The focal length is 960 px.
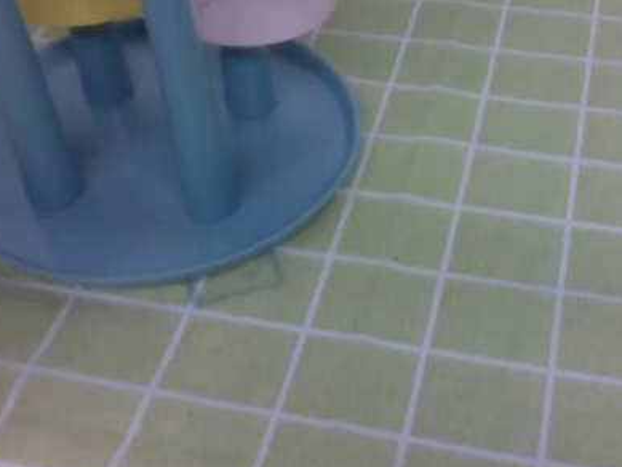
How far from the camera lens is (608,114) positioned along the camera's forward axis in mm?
470

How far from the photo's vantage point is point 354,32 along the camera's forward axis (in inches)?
20.66

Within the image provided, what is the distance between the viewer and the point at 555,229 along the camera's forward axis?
1.371ft

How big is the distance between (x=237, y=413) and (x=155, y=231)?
0.10 m

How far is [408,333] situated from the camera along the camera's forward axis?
15.04 inches

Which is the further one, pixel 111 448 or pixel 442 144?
pixel 442 144

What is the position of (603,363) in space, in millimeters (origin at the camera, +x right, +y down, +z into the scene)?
(113, 50, 367)

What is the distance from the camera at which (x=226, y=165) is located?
0.41 meters

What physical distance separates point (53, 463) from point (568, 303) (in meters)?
0.21

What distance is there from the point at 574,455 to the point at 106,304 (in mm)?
193

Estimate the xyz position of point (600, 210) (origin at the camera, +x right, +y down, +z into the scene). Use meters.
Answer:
(0.129, -0.010, 0.424)

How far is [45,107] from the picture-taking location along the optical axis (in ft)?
1.33

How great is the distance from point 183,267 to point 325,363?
0.07 meters

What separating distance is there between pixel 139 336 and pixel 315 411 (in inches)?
3.09

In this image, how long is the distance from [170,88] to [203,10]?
5.4cm

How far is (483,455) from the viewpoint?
34.3cm

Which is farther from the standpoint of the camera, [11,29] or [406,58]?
[406,58]

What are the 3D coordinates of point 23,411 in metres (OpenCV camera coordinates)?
(-0.105, 0.066, 0.365)

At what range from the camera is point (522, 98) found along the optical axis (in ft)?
1.57

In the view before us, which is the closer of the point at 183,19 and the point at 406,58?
the point at 183,19

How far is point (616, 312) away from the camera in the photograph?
384 millimetres
